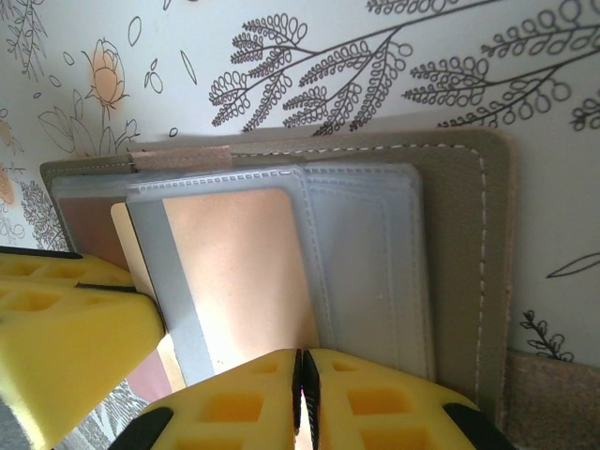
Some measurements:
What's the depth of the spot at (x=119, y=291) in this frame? 10.6 cm
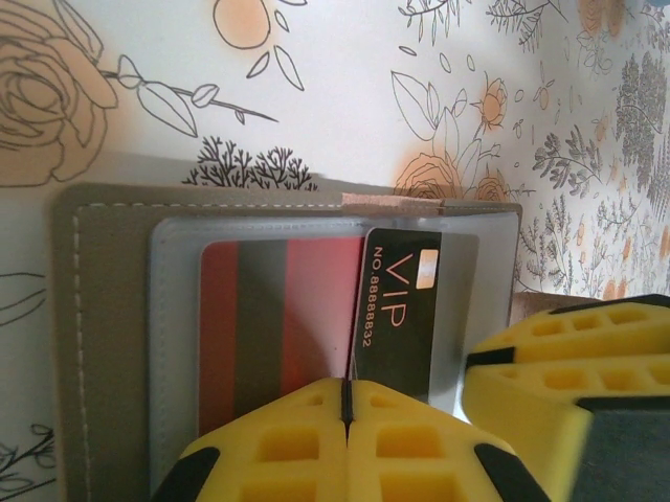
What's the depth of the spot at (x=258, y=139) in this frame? 8.5 cm
